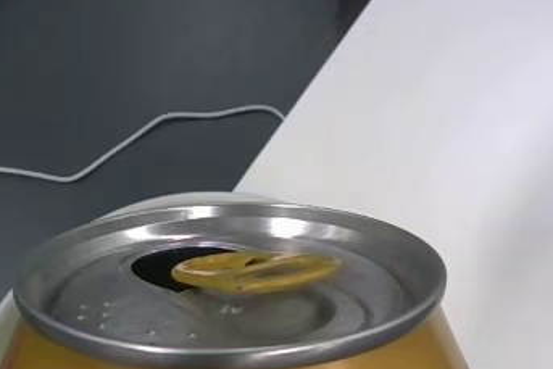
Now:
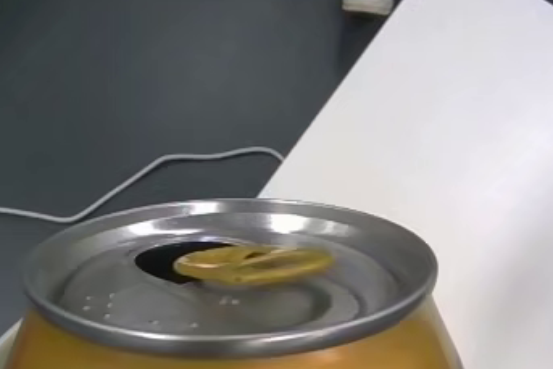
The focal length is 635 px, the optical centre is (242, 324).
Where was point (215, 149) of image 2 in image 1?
[215, 107]
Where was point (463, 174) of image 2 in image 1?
[466, 125]
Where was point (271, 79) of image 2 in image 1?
[271, 36]
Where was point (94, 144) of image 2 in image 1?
[93, 102]
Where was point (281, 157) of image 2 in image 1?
[281, 115]
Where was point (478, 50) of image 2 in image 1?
[482, 1]
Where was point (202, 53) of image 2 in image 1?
[201, 9]
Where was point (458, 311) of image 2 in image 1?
[459, 260]
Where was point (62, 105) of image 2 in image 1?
[60, 63]
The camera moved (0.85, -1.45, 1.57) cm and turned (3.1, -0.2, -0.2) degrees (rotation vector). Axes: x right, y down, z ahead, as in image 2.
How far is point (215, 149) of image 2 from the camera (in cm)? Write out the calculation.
Match in image 1: (215, 107)
Lens distortion: small
Without the rotation = (215, 107) rotated by (-3.1, 0.2, 0.2) degrees = (218, 145)
Disparity in y = 145 − 149 = -4 px, too small to triangulate
Estimated depth ≈ 140.2 cm
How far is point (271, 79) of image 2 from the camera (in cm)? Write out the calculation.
Match in image 1: (271, 36)
Lens distortion: small
Without the rotation = (271, 36) rotated by (-3.1, 0.2, 0.2) degrees = (273, 77)
Disparity in x = 273 − 271 = 2 px, too small to triangulate
Estimated depth ≈ 145.6 cm
